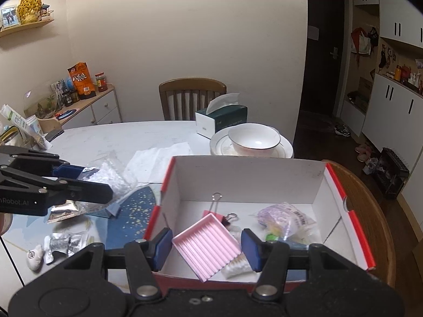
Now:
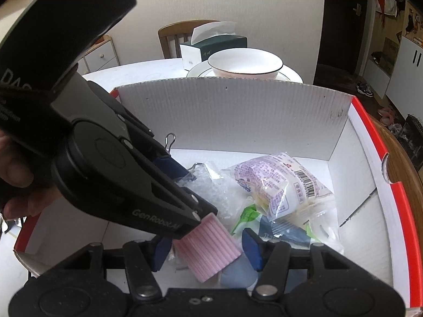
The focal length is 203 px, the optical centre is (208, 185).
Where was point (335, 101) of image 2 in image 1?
[316, 167]
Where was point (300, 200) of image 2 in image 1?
[298, 227]
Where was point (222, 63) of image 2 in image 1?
[237, 138]
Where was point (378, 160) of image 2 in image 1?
[341, 200]
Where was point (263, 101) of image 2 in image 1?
[271, 170]
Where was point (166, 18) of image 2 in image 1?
[167, 74]
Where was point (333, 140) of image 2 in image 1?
[314, 190]
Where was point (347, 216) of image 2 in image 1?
[326, 235]
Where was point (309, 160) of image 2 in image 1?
[300, 205]
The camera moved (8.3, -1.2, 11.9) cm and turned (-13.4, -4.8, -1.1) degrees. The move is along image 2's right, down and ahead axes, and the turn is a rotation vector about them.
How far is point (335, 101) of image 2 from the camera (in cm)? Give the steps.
Match in image 1: (316, 167)
Lens distortion: too large to triangulate
Depth ≈ 17.5 cm
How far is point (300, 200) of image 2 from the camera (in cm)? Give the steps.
Match in image 1: (298, 227)
Lens distortion: too large to triangulate
Depth ≈ 15.6 cm
